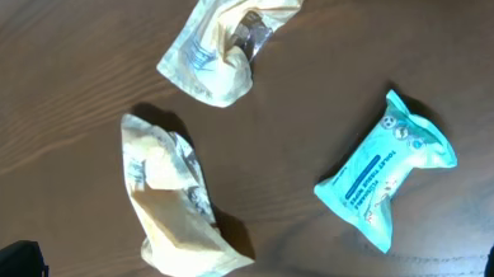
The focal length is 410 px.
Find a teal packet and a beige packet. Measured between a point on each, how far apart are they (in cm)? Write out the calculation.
Teal packet: at (404, 145), depth ≈ 34.3 cm
Beige packet: at (187, 250), depth ≈ 42.5 cm
Gap in the image plane ≈ 22.2 cm
Depth gap = 42.5 - 34.3 = 8.2 cm
Straight-line distance = √(gap in the image plane² + depth gap²) = √(22.2² + 8.2²) = 23.7 cm
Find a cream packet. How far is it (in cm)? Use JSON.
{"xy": [252, 0], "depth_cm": 39.9}
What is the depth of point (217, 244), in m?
0.429
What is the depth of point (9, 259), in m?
0.082
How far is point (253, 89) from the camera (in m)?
0.457
